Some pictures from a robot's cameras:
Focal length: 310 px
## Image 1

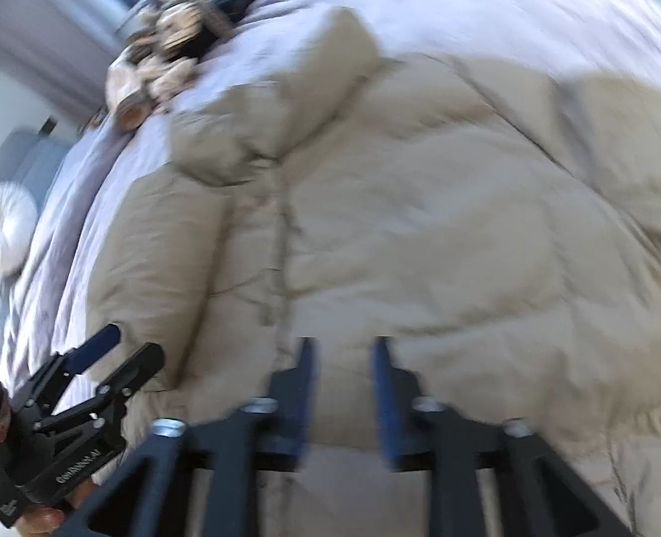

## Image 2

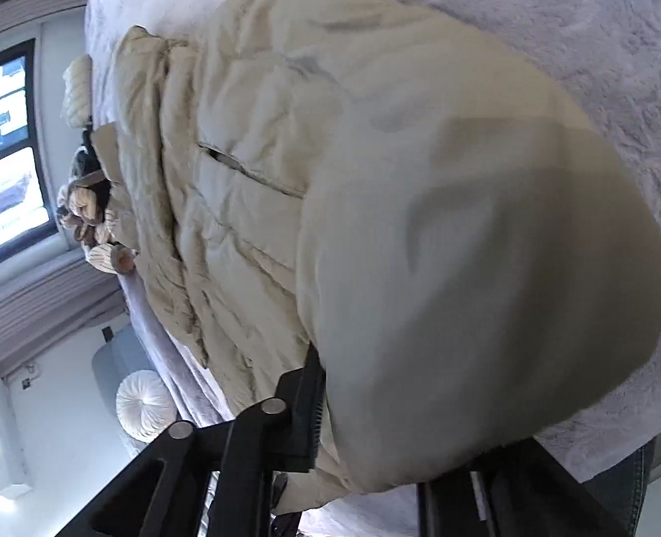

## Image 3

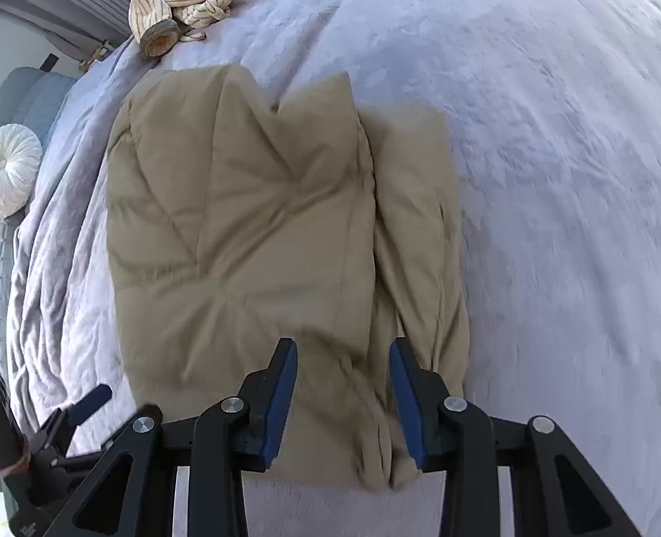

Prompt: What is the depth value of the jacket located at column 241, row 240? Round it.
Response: 17 centimetres

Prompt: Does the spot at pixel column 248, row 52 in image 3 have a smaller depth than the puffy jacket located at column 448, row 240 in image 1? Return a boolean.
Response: false

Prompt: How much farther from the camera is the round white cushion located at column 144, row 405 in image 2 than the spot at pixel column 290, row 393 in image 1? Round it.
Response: 109 centimetres

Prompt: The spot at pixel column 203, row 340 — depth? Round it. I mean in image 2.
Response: 43 centimetres

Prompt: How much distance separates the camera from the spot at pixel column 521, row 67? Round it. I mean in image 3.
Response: 20 centimetres

